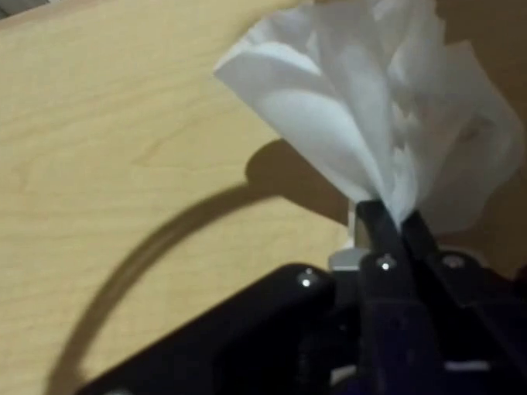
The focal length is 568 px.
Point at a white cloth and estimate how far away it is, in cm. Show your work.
Position in the image: (362, 95)
Edge pixels: (293, 7), (493, 193)
Apparent size = √((493 − 293)² + (193 − 7)²) = 273 px
True size ≈ 7.7 cm
Distance from the camera = focal length × true size ÷ apparent size = 568 × 7.7 ÷ 273 = 16.0 cm
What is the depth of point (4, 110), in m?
0.291
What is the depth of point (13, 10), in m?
1.749
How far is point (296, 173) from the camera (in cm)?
20.5
